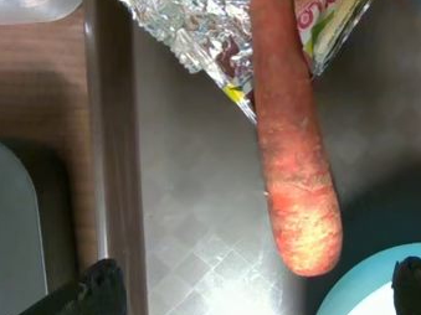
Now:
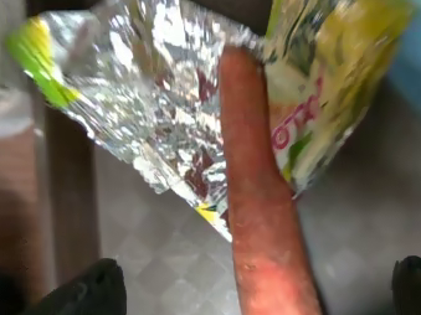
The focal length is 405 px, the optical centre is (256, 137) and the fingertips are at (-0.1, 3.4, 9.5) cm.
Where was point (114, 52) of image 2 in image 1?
out of view
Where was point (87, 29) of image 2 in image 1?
out of view
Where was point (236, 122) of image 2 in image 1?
[265, 6]
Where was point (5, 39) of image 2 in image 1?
out of view
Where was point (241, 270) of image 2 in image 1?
[265, 134]
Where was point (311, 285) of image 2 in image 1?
[323, 153]
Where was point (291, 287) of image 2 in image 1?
[308, 147]
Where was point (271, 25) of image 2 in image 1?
out of view
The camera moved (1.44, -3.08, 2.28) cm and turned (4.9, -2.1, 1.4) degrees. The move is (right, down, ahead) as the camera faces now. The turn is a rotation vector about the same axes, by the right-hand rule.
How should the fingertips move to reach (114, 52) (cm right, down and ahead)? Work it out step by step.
Same point in image 1: out of view, so can't triangulate
Depth ≈ 13.4 cm
Right of the camera = (x − centre x) × depth / focal length = (114 − 256) × 13.4 / 405 = -4.7 cm
Down from the camera = (y − centre y) × depth / focal length = (52 − 137) × 13.4 / 405 = -2.8 cm
From the fingertips = (right, down, depth) − fingertips = (-4.7, -2.8, 13.4) − (-0.1, 3.4, 9.5) = (-4.6, -6.2, 3.9) cm
Between the fingers? no
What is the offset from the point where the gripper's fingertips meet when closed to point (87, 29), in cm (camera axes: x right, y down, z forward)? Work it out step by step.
Same point in image 1: out of view, so can't triangulate
Depth ≈ 12.6 cm
Right of the camera = (x − centre x) × depth / focal length = (87 − 256) × 12.6 / 405 = -5.3 cm
Down from the camera = (y − centre y) × depth / focal length = (29 − 137) × 12.6 / 405 = -3.4 cm
From the fingertips = (right, down, depth) − fingertips = (-5.3, -3.4, 12.6) − (-0.1, 3.4, 9.5) = (-5.2, -6.8, 3.1) cm
Between the fingers? no
